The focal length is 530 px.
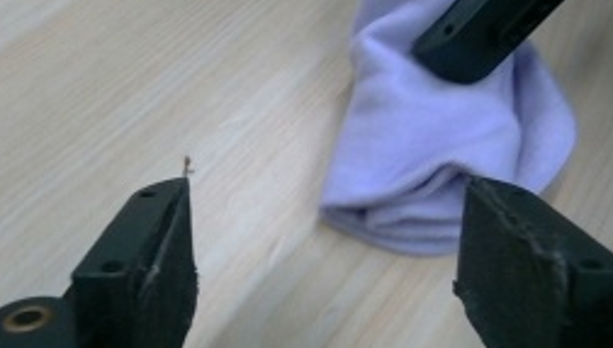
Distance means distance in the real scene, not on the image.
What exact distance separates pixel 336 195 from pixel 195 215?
39 millimetres

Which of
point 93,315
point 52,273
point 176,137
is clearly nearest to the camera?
point 93,315

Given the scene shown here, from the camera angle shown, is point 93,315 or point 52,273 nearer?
point 93,315

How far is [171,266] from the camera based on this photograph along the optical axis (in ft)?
0.283

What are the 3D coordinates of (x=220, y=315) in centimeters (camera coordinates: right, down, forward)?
(-2.2, 3.6, 13.3)

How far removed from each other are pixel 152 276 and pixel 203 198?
74mm

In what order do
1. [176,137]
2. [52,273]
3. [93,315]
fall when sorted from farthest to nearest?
[176,137], [52,273], [93,315]

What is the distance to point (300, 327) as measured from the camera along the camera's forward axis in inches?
5.29

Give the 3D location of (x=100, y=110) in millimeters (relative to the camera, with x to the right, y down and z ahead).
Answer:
(-63, -19, 158)

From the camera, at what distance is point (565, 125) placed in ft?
0.531

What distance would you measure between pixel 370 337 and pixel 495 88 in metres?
0.078

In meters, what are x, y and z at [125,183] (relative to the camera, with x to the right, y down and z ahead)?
(-0.051, 0.003, 0.147)

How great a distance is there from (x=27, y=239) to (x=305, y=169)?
78mm

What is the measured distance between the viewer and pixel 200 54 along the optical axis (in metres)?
0.175

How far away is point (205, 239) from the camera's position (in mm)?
142

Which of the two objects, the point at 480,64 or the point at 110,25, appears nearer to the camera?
the point at 480,64

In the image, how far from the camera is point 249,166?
0.156m

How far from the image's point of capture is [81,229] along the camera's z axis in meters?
0.138

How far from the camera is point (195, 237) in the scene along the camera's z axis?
14.2cm

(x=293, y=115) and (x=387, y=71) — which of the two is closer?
(x=387, y=71)

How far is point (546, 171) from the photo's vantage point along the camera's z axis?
0.159 m

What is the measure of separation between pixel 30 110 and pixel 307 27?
0.096 m

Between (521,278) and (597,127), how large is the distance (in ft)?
0.440
